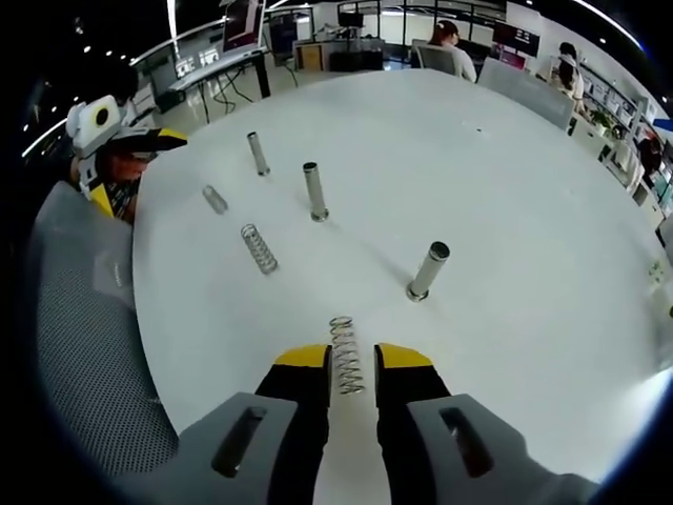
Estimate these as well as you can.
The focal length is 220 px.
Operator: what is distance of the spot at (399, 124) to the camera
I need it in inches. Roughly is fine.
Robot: around 13 in
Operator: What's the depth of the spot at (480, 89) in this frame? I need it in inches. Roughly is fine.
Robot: around 23 in
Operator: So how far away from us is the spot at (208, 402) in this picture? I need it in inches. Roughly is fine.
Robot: around 4 in
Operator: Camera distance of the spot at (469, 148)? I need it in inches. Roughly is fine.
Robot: around 11 in
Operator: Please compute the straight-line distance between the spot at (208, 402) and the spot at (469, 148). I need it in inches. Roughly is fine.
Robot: around 17 in
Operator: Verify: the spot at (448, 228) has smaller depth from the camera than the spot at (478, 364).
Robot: no
